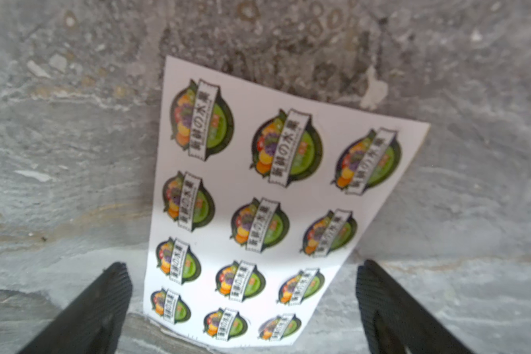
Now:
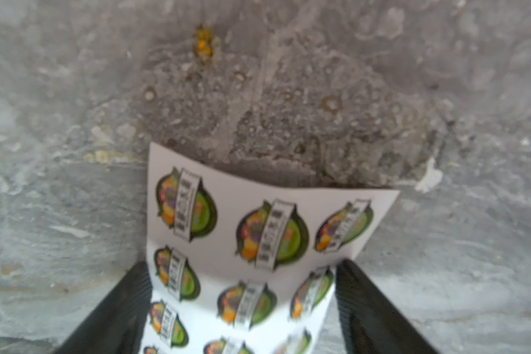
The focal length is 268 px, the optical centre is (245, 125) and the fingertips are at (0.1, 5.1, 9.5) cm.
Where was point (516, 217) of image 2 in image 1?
[486, 134]
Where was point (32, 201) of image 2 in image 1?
out of view
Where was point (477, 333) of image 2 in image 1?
[472, 283]
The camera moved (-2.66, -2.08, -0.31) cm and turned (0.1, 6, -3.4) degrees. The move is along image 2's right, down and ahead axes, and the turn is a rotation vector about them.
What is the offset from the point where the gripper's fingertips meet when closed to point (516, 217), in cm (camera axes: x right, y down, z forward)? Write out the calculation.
Match in image 1: (486, 134)
Lens distortion: small
Corrected for the turn = (486, 134) rotated by (-0.1, -6, 3.4) degrees = (439, 146)
Disparity in x = 439 - 516 = -77 px
Pixels from centre = 439 - 245 = 194 px
Depth = (focal length * move right - pixels from centre * move ahead) / disparity = (268 * (-2.66) - 194 * (-0.31)) / (-77) = (-712.88 - (-60.14)) / (-77) = -652.74 / (-77) = 8.5 cm
Right of the camera: about 8.6 cm
Down from the camera: about 2.7 cm
From the fingertips = (right, down, depth) - fingertips = (8.6, 2.7, 8.5) - (0.1, 5.1, 9.5) = (8.5, -2.4, -1.0) cm
Between the fingers? no
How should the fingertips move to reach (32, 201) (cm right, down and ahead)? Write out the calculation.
Match in image 1: out of view, so can't triangulate
Depth: about 8.2 cm
Right of the camera = (x - centre x) * depth / focal length = (32 - 245) * 8.2 / 268 = -6.5 cm
Down from the camera = (y - centre y) * depth / focal length = (201 - 125) * 8.2 / 268 = 2.3 cm
From the fingertips = (right, down, depth) - fingertips = (-6.5, 2.3, 8.2) - (0.1, 5.1, 9.5) = (-6.6, -2.8, -1.3) cm
Between the fingers? no
